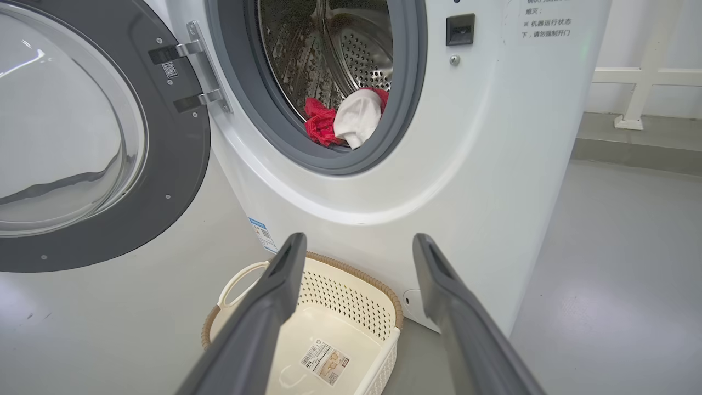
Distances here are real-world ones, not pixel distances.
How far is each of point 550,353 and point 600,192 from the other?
54.2 centimetres

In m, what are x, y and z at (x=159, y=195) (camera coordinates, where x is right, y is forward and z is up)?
(-0.317, 0.454, 0.041)

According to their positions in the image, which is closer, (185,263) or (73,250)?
(73,250)

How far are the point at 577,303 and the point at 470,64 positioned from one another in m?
0.51

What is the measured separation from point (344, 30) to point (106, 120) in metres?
0.54

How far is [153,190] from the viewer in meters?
0.44

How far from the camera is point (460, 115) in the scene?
0.24m

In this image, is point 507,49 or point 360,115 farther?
point 360,115

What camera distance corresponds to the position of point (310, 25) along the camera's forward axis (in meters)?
0.63

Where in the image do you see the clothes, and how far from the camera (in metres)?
(351, 118), 0.419 metres

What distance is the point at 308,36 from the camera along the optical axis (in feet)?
2.09

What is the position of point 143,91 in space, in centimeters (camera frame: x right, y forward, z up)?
(-29.2, 38.0, 18.3)

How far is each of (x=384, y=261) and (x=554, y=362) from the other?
0.32 m

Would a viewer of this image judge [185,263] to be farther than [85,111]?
Yes

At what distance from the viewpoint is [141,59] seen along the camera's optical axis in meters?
0.37

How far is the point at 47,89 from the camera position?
0.32 meters

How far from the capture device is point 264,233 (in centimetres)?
66.1

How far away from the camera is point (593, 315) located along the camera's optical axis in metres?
0.46
